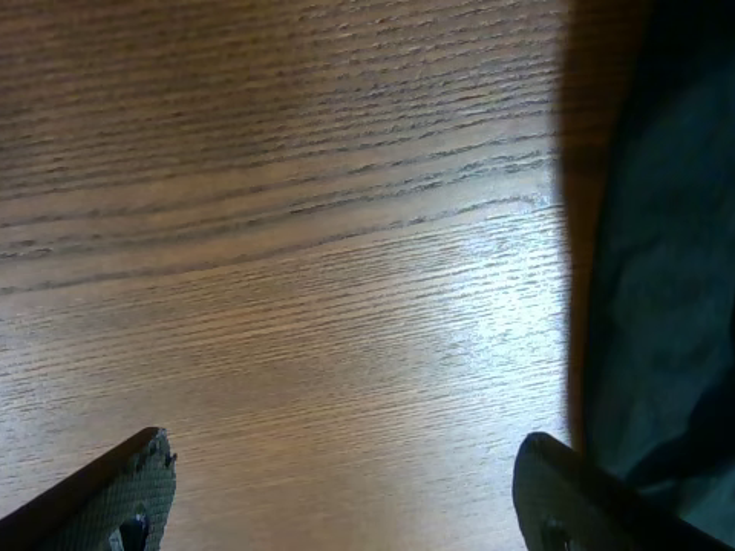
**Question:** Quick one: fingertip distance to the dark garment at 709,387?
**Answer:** 148 mm

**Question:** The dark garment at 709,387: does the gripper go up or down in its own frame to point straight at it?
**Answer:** down

